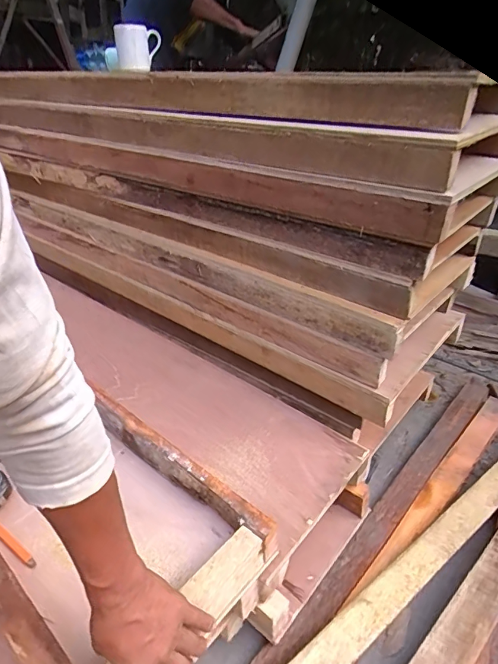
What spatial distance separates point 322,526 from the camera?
816 millimetres

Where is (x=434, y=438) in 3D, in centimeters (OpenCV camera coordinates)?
(46.6, 26.7, 106.4)

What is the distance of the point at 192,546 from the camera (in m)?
0.62

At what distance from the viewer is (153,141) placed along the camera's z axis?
0.92 meters

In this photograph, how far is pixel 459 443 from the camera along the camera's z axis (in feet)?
3.37

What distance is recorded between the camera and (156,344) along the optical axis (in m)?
1.14

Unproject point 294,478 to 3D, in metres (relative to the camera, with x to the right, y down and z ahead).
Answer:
(0.080, 0.254, 0.739)

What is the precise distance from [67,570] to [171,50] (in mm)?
2049

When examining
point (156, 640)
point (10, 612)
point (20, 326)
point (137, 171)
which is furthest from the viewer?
point (137, 171)

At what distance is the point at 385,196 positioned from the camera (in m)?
0.63

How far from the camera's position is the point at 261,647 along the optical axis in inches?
26.19

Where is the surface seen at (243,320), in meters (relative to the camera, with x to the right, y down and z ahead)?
(-0.011, -0.025, 0.919)

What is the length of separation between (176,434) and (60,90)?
883 mm

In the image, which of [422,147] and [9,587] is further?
[422,147]

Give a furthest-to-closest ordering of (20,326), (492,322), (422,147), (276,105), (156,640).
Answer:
(492,322), (276,105), (422,147), (156,640), (20,326)

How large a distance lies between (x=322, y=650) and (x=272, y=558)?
154 millimetres

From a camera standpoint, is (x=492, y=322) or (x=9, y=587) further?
(x=492, y=322)

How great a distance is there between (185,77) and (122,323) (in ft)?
2.12

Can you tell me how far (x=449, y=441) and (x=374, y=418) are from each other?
381 mm

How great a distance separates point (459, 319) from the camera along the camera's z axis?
0.96 meters

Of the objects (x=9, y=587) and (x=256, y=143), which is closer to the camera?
(x=9, y=587)

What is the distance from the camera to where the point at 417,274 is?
650mm

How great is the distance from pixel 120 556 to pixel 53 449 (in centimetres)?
15.6
